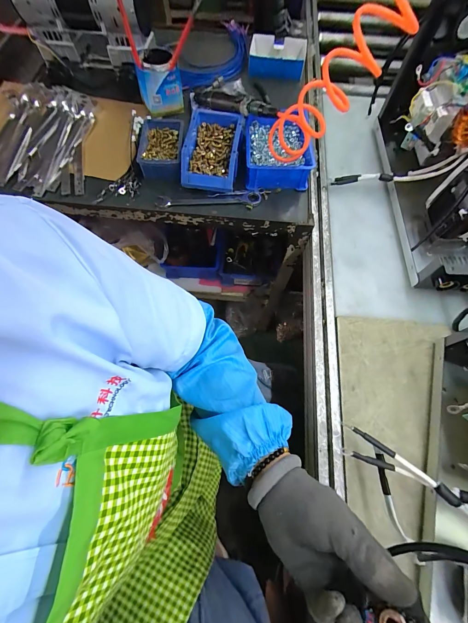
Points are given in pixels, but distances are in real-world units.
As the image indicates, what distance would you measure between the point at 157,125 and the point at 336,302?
58.3cm

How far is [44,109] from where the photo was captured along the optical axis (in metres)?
0.697

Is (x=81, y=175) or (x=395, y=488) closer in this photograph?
(x=395, y=488)

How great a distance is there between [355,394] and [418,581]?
0.796ft

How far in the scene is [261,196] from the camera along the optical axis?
2.044 ft

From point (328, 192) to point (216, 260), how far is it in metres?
0.500

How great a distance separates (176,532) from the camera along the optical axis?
1.438ft

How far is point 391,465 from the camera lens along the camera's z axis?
37.8 cm

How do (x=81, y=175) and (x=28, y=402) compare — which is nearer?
(x=28, y=402)

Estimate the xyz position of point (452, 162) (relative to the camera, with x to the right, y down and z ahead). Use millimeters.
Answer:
(439, -300, 549)

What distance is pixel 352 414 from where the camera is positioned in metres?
0.460

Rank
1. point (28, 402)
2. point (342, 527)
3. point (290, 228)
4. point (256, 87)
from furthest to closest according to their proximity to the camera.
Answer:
point (256, 87) → point (290, 228) → point (342, 527) → point (28, 402)

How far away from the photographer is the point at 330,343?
0.505m

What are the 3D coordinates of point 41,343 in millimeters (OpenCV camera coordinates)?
(-111, 18, 157)

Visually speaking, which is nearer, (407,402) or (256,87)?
(407,402)

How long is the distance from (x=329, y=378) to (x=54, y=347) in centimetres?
43.8

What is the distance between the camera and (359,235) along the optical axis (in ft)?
2.004

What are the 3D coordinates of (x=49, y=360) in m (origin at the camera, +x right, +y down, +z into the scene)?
(-0.112, 0.029, 0.165)

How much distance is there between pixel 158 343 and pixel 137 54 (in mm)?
815

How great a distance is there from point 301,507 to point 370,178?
65.4cm

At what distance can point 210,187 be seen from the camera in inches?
23.88

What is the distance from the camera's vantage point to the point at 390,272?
57.0 centimetres

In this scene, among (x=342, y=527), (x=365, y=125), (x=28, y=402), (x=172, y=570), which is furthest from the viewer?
(x=365, y=125)
